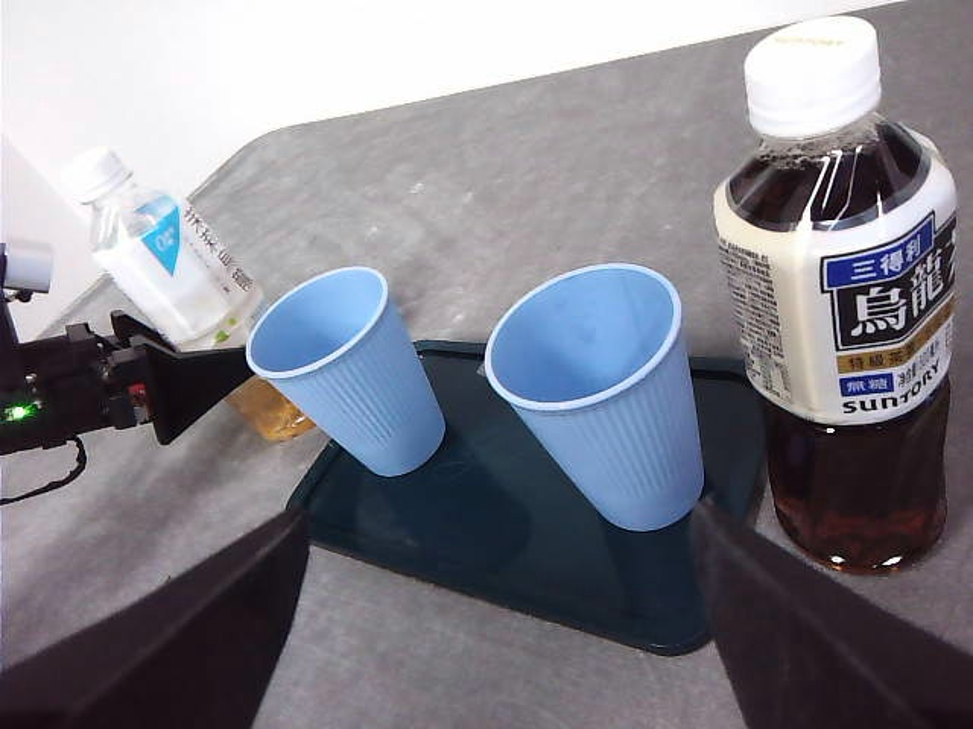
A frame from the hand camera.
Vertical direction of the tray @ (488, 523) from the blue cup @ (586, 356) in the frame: down
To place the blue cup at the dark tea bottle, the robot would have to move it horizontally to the right in the image.
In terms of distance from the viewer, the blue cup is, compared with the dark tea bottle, farther.
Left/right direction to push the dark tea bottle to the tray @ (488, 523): left.
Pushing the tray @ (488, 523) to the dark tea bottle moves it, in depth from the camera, closer
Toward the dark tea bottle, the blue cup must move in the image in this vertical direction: up.
